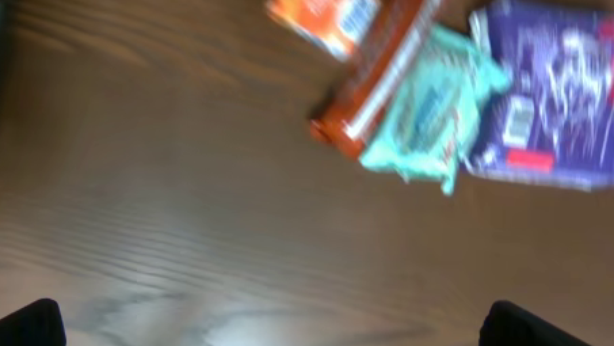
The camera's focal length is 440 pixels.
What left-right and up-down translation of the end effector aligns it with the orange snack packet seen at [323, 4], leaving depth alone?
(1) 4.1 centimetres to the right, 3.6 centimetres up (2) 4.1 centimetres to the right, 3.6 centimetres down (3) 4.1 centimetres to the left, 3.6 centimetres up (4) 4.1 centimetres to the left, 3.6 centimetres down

1

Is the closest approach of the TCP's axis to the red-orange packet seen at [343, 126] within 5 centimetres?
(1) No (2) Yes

1

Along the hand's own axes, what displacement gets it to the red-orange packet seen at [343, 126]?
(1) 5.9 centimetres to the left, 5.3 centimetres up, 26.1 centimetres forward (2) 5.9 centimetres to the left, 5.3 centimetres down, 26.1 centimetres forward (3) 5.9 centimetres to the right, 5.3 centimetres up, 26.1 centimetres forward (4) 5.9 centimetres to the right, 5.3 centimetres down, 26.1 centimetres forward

4

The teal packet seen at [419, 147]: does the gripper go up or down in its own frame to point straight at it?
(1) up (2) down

2

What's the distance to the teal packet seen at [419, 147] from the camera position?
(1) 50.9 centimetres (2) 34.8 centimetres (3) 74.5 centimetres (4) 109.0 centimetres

2

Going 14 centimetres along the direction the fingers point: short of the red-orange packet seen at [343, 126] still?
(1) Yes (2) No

1

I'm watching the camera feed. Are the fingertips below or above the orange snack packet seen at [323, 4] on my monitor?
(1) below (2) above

1

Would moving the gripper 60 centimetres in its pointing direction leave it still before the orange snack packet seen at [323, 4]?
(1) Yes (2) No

2

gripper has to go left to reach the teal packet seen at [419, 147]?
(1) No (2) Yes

1

